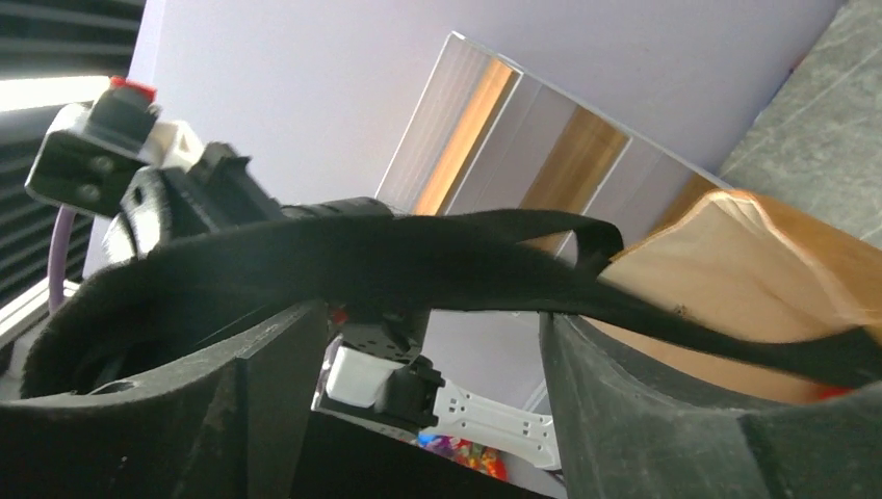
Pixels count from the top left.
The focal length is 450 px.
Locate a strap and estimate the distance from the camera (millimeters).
[416, 255], 131 mm
